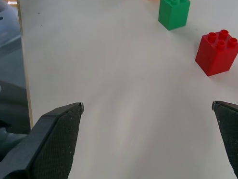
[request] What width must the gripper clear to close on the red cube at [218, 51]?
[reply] About 4.4 centimetres.
